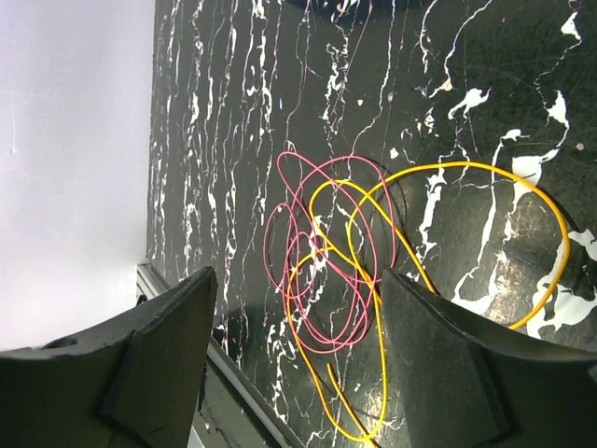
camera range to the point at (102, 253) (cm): 76.7
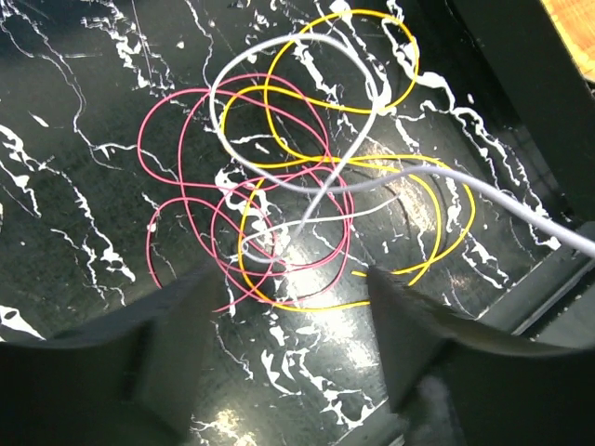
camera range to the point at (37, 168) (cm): 22.5
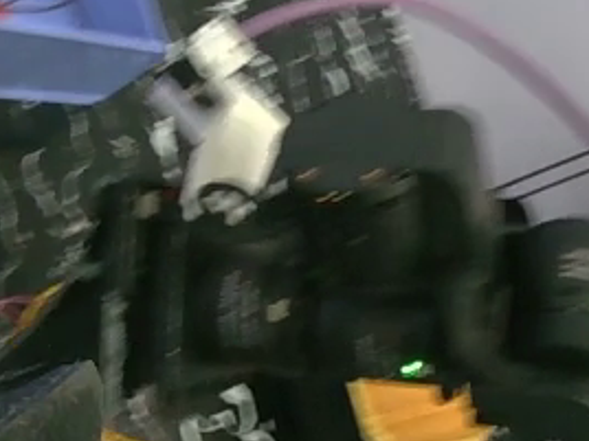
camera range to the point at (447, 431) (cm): 64.4
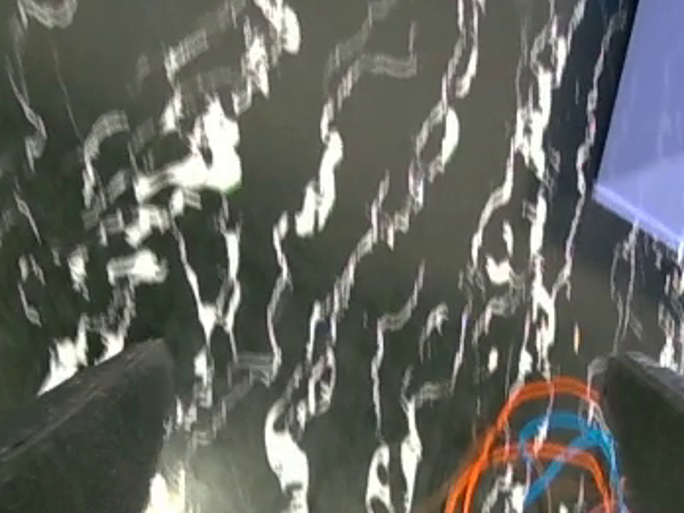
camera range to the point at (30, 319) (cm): 30.7
